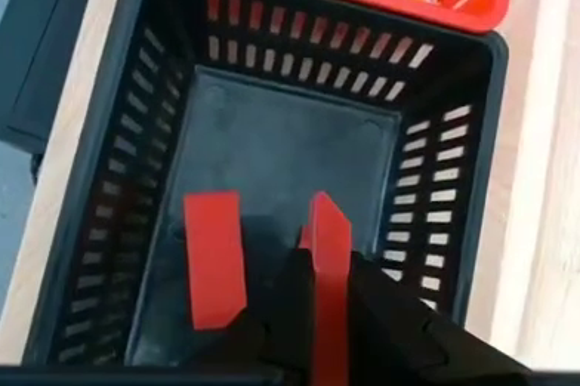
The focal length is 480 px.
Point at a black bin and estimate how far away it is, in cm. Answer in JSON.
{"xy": [280, 93], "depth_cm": 19.1}
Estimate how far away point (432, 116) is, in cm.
17.1
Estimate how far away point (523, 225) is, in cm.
19.5
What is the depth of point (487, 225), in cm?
19.4
